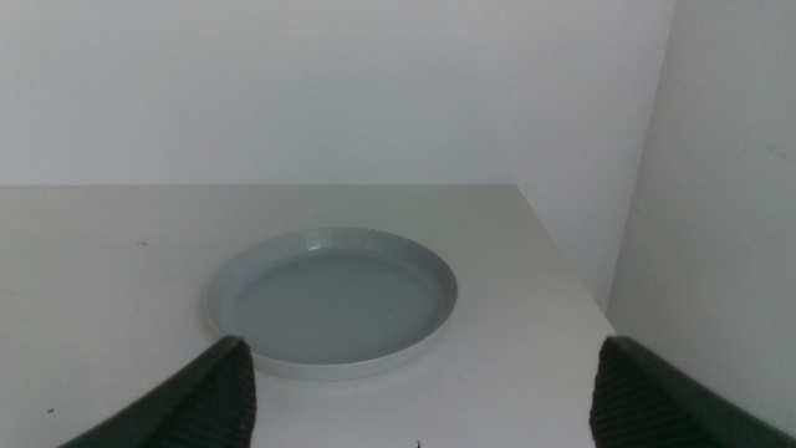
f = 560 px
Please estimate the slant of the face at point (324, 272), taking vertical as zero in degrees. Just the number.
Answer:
90
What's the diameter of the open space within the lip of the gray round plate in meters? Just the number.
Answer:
0.18
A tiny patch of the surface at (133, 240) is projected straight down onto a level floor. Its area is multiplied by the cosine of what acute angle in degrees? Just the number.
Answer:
0
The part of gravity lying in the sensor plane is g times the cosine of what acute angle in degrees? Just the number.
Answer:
26
